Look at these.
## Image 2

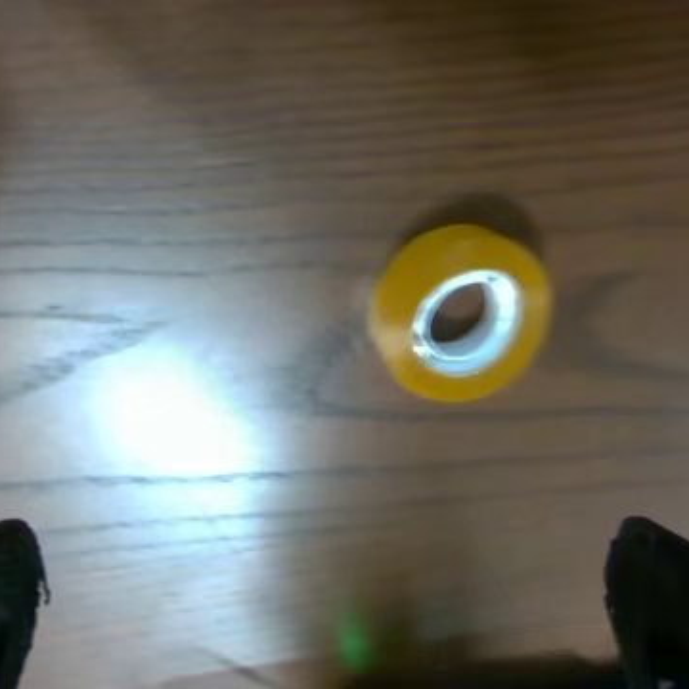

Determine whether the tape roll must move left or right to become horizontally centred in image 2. left
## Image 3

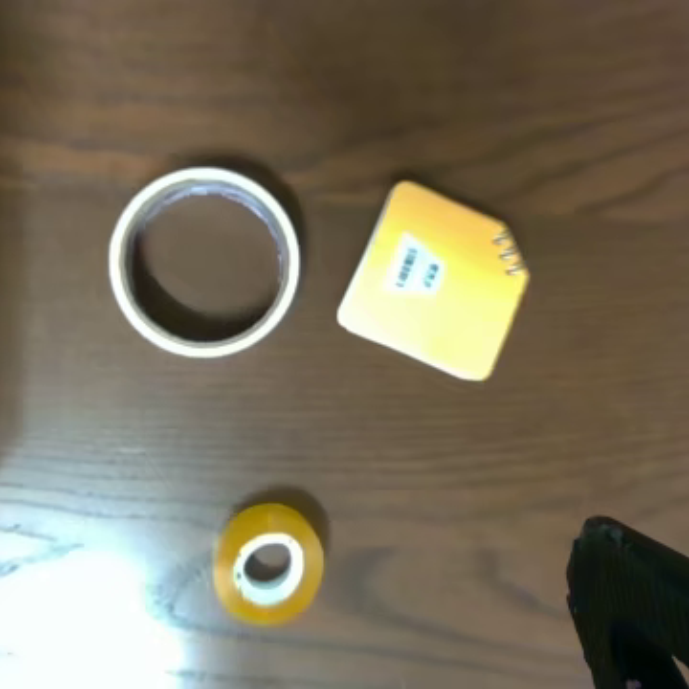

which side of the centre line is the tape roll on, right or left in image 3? left
